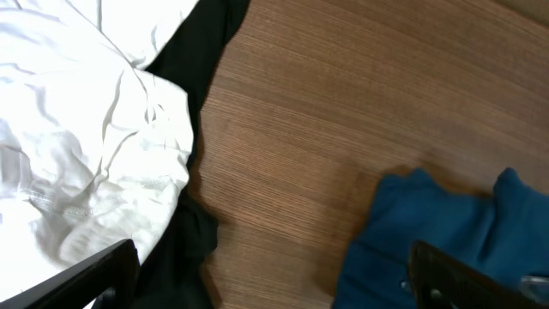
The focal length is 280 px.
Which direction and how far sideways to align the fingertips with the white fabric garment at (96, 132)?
left by 0.165 m

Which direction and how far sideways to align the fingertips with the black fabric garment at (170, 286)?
left by 0.093 m

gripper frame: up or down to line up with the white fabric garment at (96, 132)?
down

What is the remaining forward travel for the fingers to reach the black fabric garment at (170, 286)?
0.100 m

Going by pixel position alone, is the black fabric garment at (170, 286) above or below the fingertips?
below

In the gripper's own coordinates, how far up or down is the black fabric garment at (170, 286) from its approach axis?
down by 0.143 m

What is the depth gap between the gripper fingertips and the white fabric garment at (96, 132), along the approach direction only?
0.167 m

